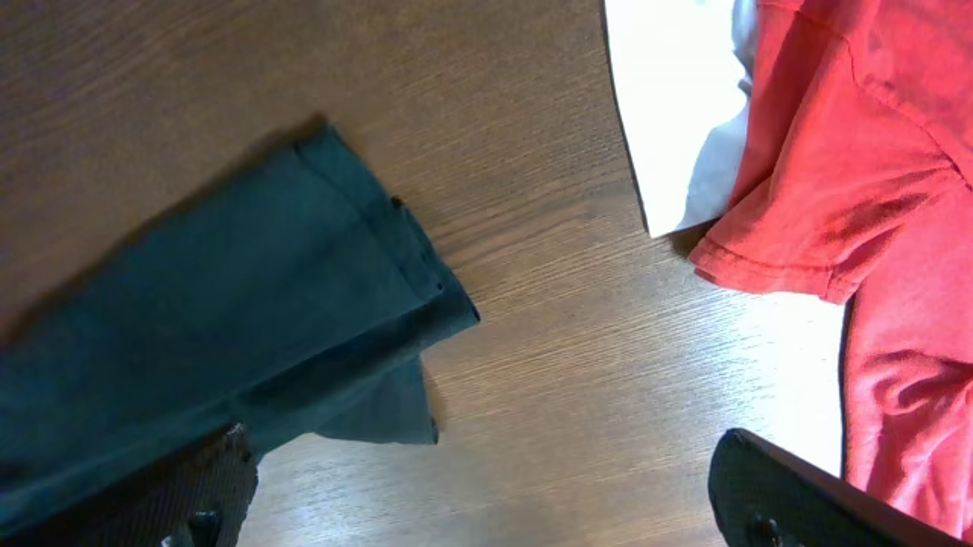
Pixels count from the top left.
Q1. side-to-side offset of the fabric @ [259, 319] from fingertips
I need it in inches.
A1. About 6 in left, I think.

Q2. Tell me the distance between the camera and the fabric @ [259, 319]. I need it in inches.
A2. The depth is 13 in.

